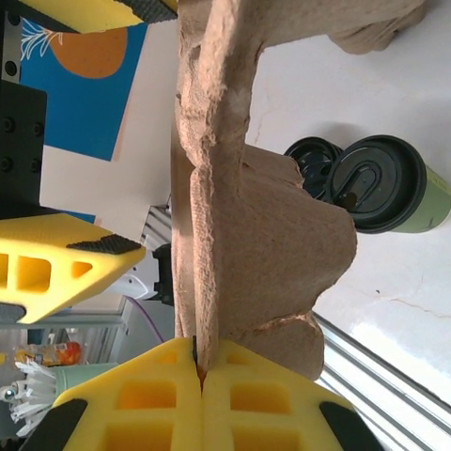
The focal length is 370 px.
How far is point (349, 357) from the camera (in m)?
0.43
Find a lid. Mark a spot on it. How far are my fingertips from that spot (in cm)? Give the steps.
Where the fingertips would meet: pixel (202, 357), depth: about 9.4 cm
Lid: pixel (378, 180), depth: about 31.3 cm
Forward = object depth - fingertip depth = 31.3 - 9.4 = 21.9 cm
Right of the fingertips: about 15.3 cm
Down from the fingertips: about -7.2 cm
Distance = sqrt(forward^2 + right^2 + down^2) = sqrt(21.9^2 + 15.3^2 + (-7.2)^2) = 27.7 cm
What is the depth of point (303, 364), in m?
0.11
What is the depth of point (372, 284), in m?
0.42
